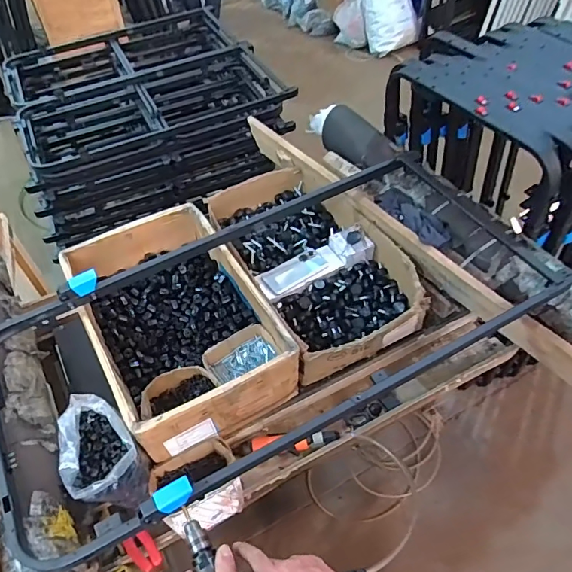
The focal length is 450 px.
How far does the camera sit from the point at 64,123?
2.095 m

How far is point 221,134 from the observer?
7.313 ft

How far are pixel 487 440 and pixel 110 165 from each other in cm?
170.3

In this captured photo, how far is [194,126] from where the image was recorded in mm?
1940

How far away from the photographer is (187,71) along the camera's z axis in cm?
238.8

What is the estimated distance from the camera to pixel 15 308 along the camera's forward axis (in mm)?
963

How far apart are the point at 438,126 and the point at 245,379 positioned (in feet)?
3.177

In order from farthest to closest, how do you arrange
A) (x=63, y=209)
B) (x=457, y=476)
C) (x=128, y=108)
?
(x=128, y=108)
(x=63, y=209)
(x=457, y=476)

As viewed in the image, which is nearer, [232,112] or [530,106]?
[530,106]

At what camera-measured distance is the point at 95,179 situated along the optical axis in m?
1.774

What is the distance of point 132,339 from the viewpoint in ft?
3.353

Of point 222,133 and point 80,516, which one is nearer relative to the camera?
point 80,516

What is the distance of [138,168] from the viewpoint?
1.841 metres

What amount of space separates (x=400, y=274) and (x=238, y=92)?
5.471 feet

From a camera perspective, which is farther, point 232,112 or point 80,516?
point 232,112

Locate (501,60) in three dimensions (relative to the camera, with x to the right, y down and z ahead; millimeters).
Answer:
(533, -553, 1220)

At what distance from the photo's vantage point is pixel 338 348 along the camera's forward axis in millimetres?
906

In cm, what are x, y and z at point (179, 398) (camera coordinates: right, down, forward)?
(-23.2, 24.6, 95.5)

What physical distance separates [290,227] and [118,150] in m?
0.932

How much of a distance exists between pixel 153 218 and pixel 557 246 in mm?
977

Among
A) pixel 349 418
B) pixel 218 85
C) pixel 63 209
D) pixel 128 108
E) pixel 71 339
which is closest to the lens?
pixel 349 418

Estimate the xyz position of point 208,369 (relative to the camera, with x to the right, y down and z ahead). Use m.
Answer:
(-0.165, 0.177, 0.938)

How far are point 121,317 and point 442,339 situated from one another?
0.784 m
